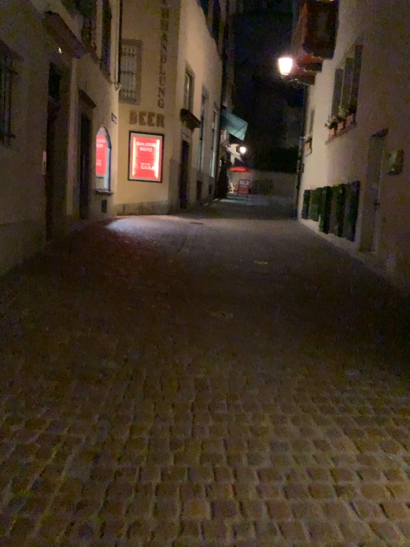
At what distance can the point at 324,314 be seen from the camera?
4.25 m

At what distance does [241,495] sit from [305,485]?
0.28 metres

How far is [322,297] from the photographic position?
4.80 m

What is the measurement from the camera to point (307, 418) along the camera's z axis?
241cm

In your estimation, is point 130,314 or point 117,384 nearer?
point 117,384

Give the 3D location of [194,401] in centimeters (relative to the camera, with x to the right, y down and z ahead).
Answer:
(-6, 76, 257)

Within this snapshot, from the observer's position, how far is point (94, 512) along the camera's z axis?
1715 millimetres

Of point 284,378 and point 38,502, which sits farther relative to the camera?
point 284,378

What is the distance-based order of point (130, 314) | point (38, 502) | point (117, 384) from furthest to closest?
point (130, 314)
point (117, 384)
point (38, 502)

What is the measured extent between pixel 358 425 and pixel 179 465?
982 mm

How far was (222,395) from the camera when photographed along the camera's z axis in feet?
8.69

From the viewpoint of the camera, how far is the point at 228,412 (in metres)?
2.45

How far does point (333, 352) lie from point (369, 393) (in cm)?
65

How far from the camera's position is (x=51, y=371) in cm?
284

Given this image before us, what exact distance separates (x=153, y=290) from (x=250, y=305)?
106cm

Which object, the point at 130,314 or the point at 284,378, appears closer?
the point at 284,378

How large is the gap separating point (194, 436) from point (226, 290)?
278cm

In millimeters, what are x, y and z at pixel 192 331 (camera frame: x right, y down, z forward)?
(-99, 525, 3727)

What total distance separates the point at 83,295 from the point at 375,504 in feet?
11.0

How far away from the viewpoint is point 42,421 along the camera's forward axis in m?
2.29

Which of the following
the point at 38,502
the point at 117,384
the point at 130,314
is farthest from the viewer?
the point at 130,314

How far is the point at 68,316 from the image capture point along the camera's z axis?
152 inches

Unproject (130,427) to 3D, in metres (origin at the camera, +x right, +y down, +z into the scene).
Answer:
(-0.37, 0.81, 2.29)
